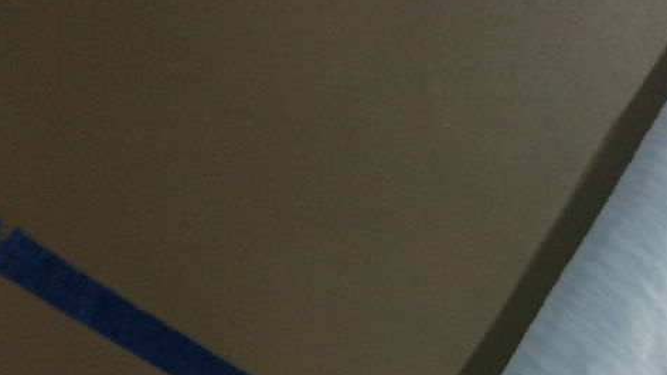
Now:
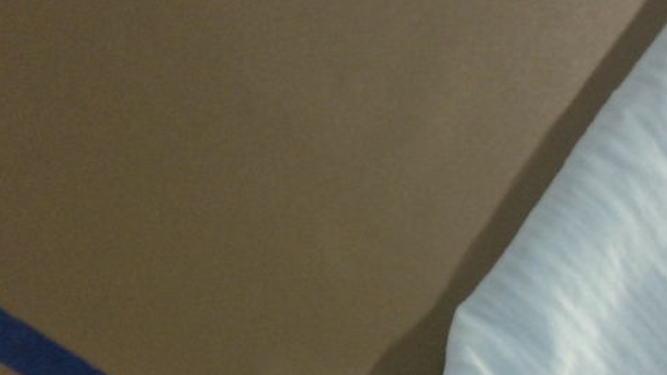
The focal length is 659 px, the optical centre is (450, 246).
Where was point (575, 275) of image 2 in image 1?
[652, 261]
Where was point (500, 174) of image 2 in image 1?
[578, 170]
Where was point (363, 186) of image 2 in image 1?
[457, 187]
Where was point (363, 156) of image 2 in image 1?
[456, 159]
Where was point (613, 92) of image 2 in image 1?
out of view
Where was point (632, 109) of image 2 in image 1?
out of view
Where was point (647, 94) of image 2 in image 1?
out of view
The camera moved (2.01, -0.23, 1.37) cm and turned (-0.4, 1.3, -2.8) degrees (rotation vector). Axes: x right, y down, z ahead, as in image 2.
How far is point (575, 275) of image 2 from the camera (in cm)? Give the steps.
Match in image 1: (652, 261)
Lens distortion: small
Corrected for the turn = (652, 261) rotated by (0.4, -1.3, 2.8) degrees = (635, 266)
Parallax in x = 635 - 575 = 60 px
Pixels from centre = 635 - 450 = 185 px
Depth = (focal length * move right - pixels from centre * move ahead) / parallax = (659 * 2.01 - 185 * 1.37) / 60 = (1324.59 - 253.45) / 60 = 1071.14 / 60 = 17.9 cm
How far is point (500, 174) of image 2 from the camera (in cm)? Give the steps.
Match in image 1: (578, 170)
Lens distortion: small
Corrected for the turn = (578, 170) rotated by (0.4, -1.3, 2.8) degrees = (566, 172)
Parallax in x = 566 - 500 = 66 px
Pixels from centre = 566 - 450 = 116 px
Depth = (focal length * move right - pixels from centre * move ahead) / parallax = (659 * 2.01 - 116 * 1.37) / 66 = (1324.59 - 158.92) / 66 = 1165.67 / 66 = 17.7 cm
